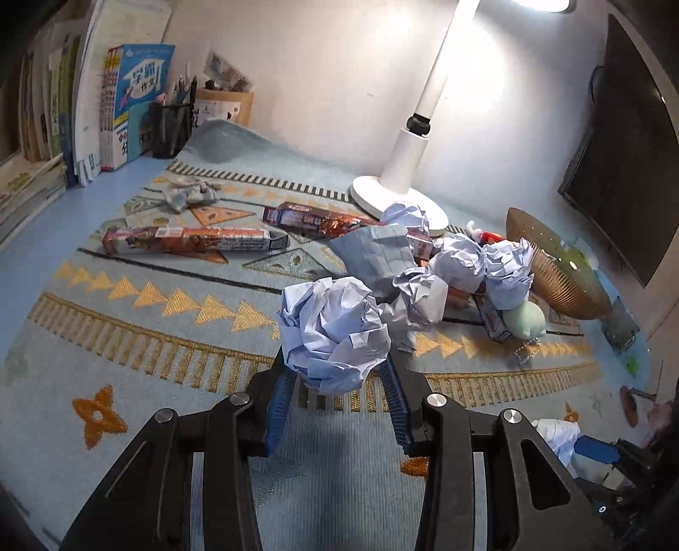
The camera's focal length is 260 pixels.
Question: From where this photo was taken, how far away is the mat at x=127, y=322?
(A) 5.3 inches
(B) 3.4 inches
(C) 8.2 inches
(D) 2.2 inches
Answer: A

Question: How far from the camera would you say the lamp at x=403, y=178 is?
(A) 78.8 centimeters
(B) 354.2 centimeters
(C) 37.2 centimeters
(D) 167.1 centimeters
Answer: C

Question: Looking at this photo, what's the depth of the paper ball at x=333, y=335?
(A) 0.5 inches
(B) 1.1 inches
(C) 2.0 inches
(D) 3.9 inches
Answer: D

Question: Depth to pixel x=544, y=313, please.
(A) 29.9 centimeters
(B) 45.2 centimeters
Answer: A

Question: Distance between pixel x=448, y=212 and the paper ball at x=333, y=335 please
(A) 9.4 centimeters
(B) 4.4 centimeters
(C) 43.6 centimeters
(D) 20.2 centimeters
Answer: C

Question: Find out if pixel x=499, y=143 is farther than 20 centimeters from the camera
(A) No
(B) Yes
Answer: B

